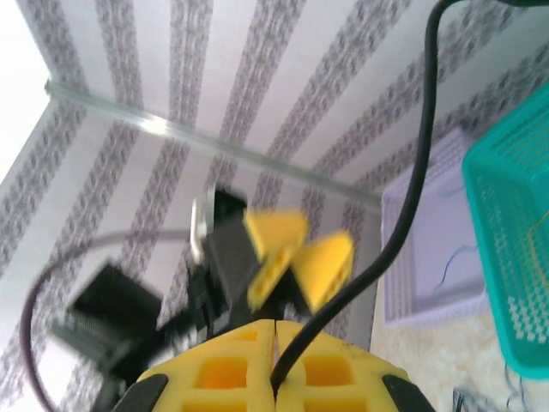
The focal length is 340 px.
Estimate the camera's range to pixel (19, 209). (Unit: centimeters) 75.7 centimeters
Tell me the distance from the viewpoint to pixel (432, 152). (Unit: centimeters) 69.3 centimeters
Pixel (124, 86) vs pixel (240, 312), which is nearer the lens? pixel (240, 312)
Distance, pixel (124, 86) to pixel (240, 312)? (Unit: centimeters) 76.4 centimeters
How far off is pixel (21, 149) from whoever took this picture? (Unit: centimeters) 78.9 centimeters
Depth of pixel (27, 90) from the viewer? (Unit: centimeters) 84.8 centimeters
